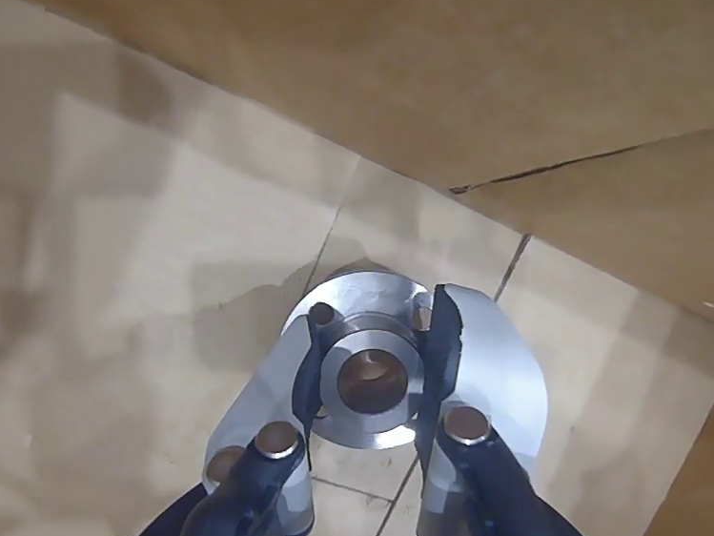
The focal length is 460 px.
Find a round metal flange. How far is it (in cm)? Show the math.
Location: (365, 379)
Opposite edges: (346, 446), (362, 270)
Apparent size = sqrt((362 - 346)**2 + (446 - 270)**2) = 177 px
Actual size ~ 5.0 cm
Distance from the camera = focal length * actual size / apparent size = 460 * 5.0 / 177 = 13.0 cm
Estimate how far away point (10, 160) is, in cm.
12.6
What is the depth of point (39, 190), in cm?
12.9
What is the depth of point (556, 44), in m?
0.049
